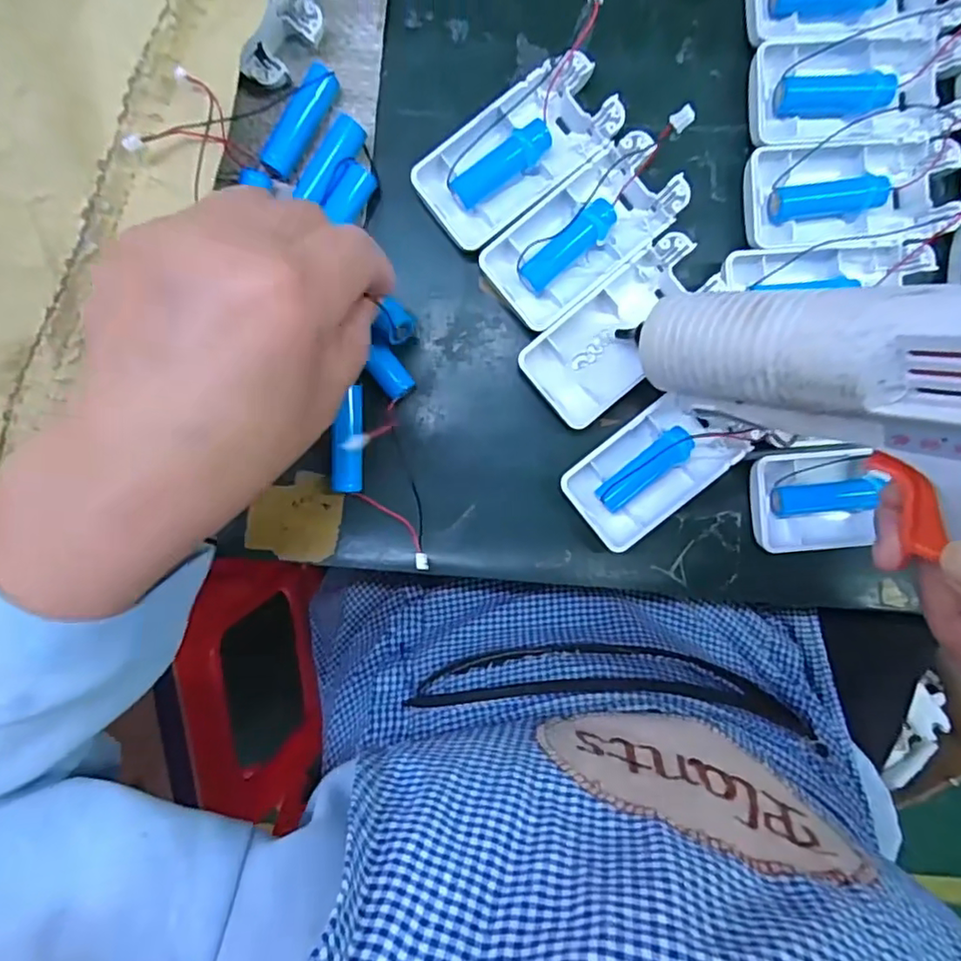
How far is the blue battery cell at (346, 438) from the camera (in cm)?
27.7
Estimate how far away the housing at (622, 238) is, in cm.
27.0
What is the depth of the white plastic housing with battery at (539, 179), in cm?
26.7
